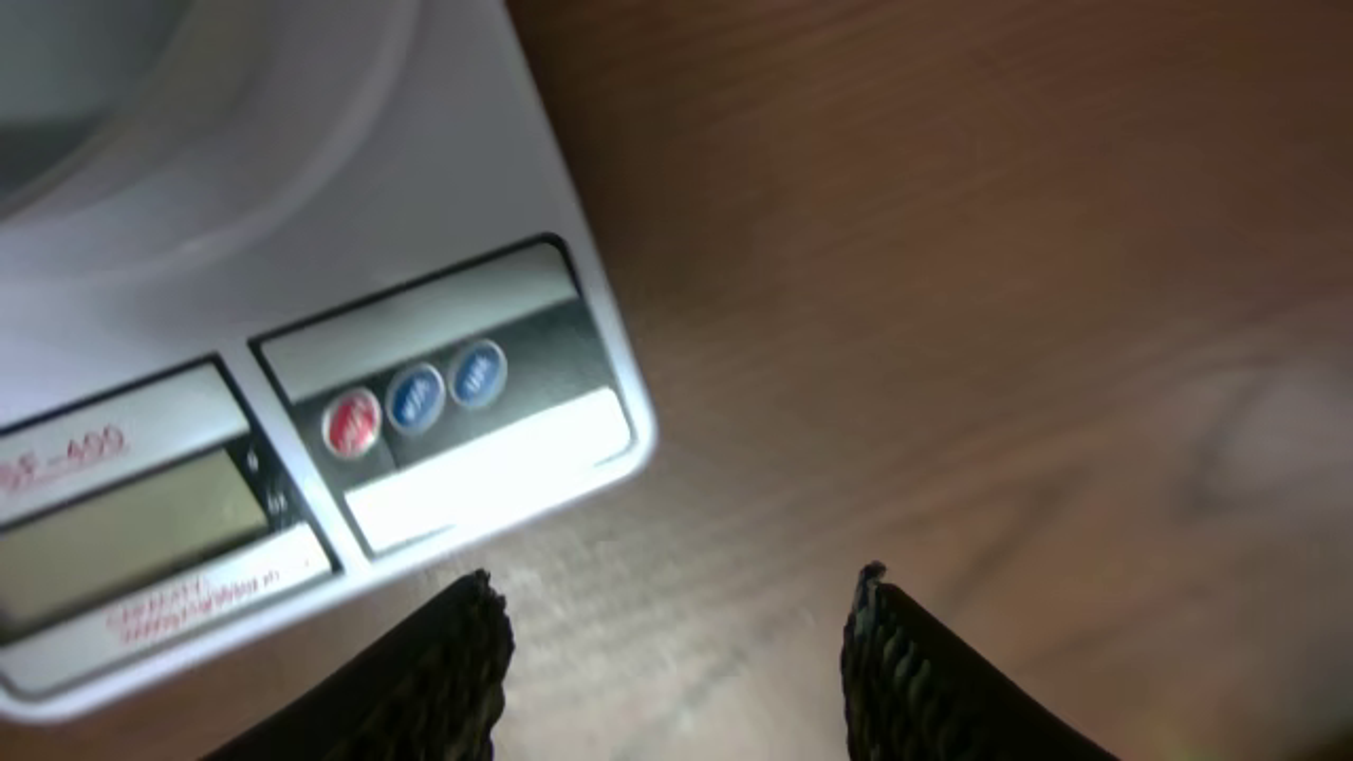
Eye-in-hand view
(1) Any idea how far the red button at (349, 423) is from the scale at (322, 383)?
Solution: 0.010 m
